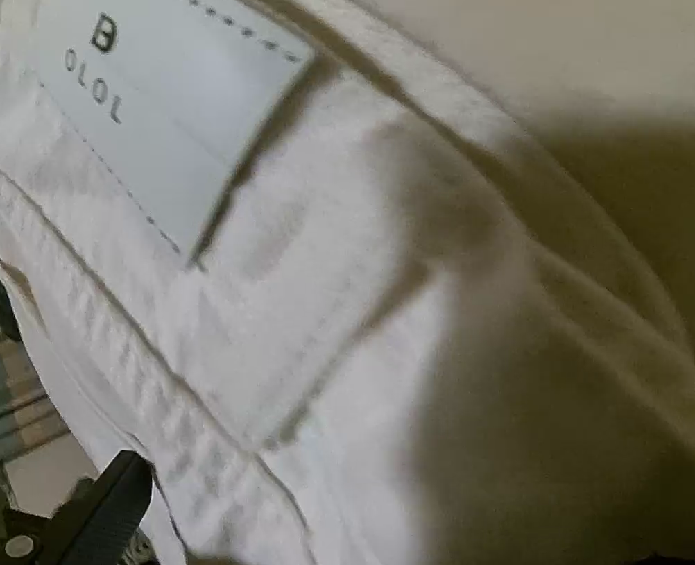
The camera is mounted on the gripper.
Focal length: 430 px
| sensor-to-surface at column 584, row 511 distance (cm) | 4.6 |
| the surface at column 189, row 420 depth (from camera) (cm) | 9.6 |
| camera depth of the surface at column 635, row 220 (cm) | 4.8 |
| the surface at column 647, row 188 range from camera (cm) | 4.5 |
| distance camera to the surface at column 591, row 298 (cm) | 5.0 |
